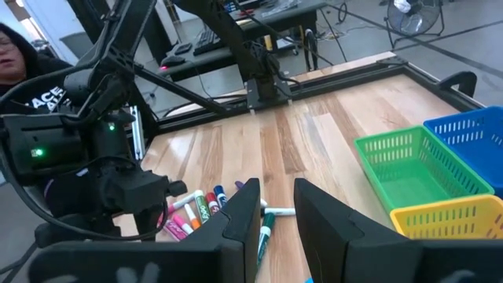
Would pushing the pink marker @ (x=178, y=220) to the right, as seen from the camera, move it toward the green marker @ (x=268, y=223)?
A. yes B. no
A
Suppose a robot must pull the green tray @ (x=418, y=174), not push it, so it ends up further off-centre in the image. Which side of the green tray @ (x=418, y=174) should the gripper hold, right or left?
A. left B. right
B
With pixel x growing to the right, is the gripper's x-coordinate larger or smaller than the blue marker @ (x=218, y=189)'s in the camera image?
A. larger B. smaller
A
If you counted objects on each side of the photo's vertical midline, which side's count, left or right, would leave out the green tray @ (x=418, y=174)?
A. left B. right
A
